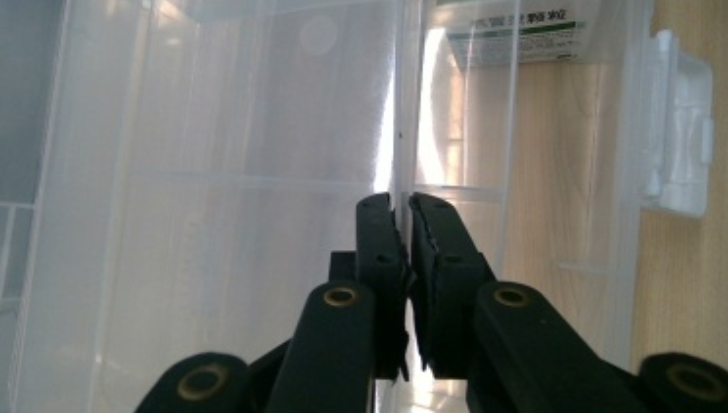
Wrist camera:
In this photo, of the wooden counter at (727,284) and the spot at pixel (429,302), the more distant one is the wooden counter at (727,284).
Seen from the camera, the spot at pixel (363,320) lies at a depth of seven centimetres.
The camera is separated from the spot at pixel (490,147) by twenty-seven centimetres.
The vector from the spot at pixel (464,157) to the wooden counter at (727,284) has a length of fifteen centimetres.
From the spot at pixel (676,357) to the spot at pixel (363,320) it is four centimetres.
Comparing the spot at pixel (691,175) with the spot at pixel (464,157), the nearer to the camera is the spot at pixel (691,175).
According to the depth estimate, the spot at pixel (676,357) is six centimetres from the camera.
